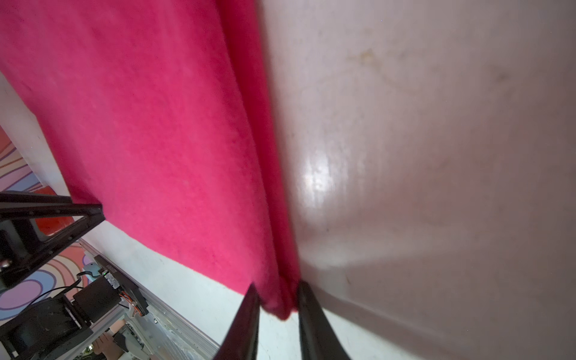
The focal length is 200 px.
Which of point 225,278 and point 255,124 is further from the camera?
point 225,278

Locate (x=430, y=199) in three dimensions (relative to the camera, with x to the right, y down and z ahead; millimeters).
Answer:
(37, 5, 50)

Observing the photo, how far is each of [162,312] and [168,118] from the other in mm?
371

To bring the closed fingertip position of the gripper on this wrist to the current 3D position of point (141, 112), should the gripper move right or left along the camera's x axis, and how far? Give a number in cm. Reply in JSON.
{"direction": "left", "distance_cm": 5.2}

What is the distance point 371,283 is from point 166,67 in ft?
0.312

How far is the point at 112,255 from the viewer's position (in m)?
0.363

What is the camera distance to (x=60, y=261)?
55.0 cm

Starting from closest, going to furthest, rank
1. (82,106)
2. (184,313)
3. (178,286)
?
(82,106) → (178,286) → (184,313)

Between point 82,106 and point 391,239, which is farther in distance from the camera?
point 82,106

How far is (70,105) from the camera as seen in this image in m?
0.115

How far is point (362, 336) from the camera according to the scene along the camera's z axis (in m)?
0.086

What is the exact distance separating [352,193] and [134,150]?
95 mm

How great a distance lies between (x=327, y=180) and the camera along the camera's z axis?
0.063 metres

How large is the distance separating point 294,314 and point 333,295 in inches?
1.44

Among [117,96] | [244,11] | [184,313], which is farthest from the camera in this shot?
[184,313]

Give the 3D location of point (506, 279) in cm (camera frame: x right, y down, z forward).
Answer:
(5.5, 2.3, 4.9)

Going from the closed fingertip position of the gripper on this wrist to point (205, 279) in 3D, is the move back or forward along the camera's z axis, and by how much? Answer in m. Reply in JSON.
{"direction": "forward", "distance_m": 0.056}

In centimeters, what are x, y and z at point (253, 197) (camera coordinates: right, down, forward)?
(-0.9, 0.6, 7.1)

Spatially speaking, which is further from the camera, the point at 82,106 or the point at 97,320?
the point at 97,320

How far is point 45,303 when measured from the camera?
343 millimetres

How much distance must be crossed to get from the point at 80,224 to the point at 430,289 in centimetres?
27.4

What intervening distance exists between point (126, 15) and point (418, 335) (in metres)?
0.137

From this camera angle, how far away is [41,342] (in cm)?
30.5

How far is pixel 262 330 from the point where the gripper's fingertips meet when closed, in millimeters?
67

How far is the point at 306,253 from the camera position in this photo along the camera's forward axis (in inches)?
3.29

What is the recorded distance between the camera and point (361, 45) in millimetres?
44

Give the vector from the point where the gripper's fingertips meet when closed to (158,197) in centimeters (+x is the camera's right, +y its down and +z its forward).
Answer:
(-6.1, -4.1, 0.9)
